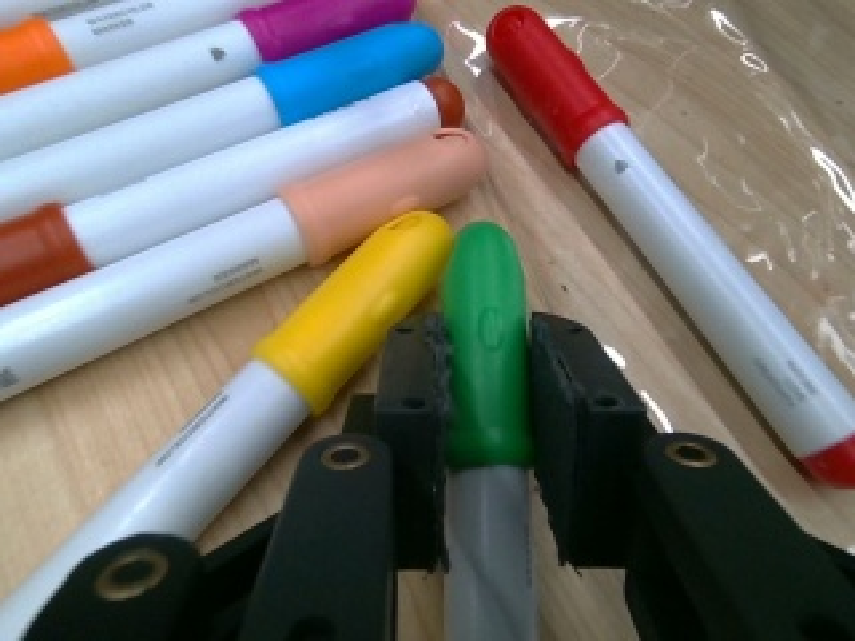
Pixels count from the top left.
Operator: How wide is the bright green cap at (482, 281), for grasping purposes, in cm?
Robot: 1.1 centimetres
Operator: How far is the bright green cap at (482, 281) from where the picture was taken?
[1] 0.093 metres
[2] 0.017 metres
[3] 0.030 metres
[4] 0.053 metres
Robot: [1]
